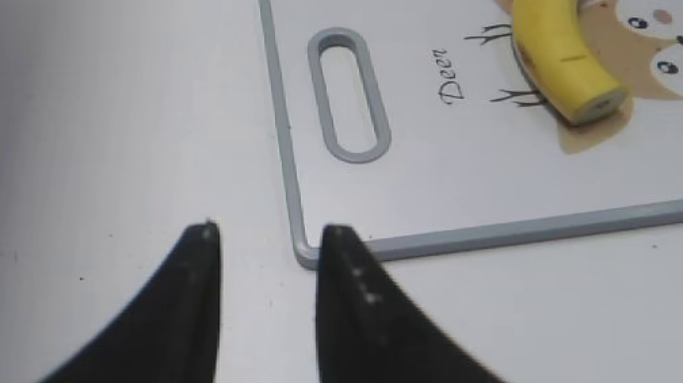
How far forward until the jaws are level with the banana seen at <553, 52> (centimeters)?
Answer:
27.5 centimeters
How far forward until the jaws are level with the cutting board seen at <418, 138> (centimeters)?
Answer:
25.9 centimeters
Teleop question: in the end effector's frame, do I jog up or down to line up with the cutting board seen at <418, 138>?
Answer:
down
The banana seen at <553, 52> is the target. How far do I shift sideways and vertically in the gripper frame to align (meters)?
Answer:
0.168 meters to the right, 0.038 meters down
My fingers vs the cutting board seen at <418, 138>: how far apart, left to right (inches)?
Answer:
3.6 inches to the right
